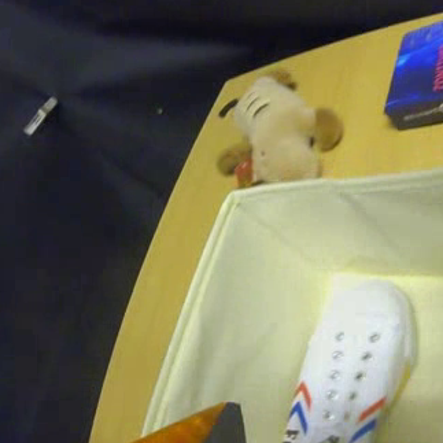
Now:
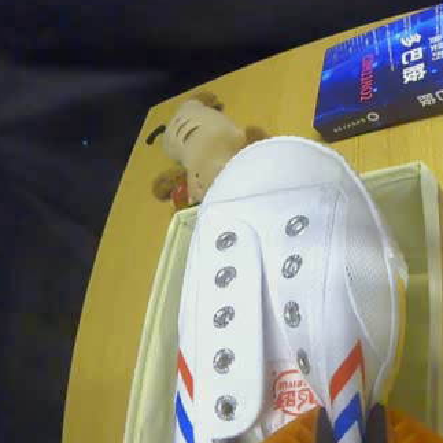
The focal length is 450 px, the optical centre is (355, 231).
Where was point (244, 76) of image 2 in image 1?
[320, 56]
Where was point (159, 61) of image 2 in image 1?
[238, 35]
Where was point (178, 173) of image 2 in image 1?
[245, 149]
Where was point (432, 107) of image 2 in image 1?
out of view
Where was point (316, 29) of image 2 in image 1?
[394, 13]
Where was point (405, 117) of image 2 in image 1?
out of view
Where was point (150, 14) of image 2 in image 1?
out of view
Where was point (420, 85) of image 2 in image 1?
out of view
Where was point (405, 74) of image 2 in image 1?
out of view
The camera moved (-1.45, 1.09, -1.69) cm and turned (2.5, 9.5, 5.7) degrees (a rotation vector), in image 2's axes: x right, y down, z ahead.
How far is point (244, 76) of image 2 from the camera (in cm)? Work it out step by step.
In image 1: (320, 56)
Lens distortion: too large to triangulate
Depth by eye ≈ 73.0 cm
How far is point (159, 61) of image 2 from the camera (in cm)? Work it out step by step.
In image 1: (238, 35)
Lens distortion: too large to triangulate
Depth by eye ≈ 75.8 cm
